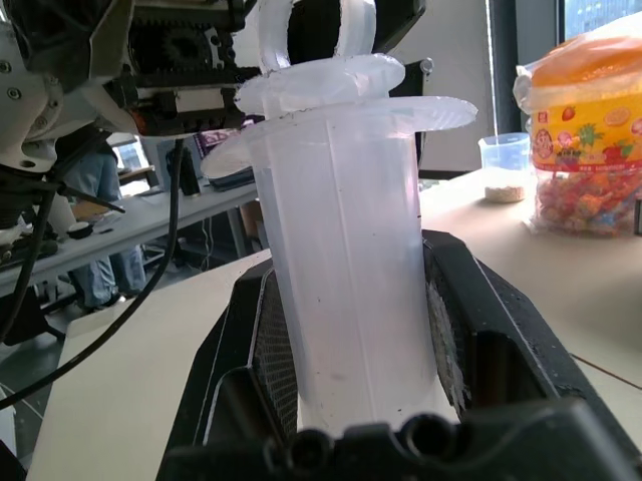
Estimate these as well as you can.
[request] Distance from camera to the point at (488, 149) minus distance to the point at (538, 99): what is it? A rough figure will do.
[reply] About 6 inches.
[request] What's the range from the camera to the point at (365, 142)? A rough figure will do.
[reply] 3 inches from the camera.
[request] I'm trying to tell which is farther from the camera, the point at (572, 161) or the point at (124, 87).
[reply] the point at (572, 161)
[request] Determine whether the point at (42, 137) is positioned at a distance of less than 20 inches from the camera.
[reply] yes
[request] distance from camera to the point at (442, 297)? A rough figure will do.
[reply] The camera is 3 inches from the point at (442, 297).
